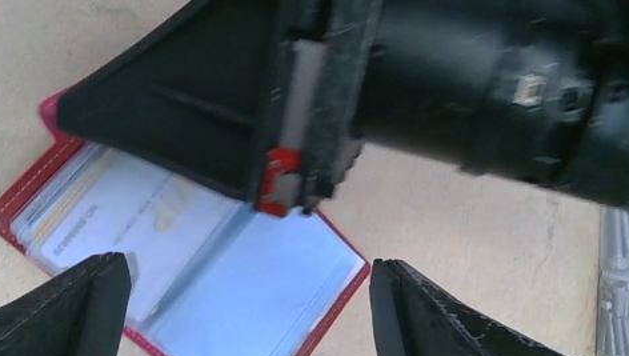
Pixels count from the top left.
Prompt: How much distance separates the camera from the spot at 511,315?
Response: 373 millimetres

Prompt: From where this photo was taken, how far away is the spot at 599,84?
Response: 143 millimetres

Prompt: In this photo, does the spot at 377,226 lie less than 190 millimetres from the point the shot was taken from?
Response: no

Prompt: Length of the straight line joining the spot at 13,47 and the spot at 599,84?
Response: 206 millimetres

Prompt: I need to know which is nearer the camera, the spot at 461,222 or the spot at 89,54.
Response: the spot at 89,54

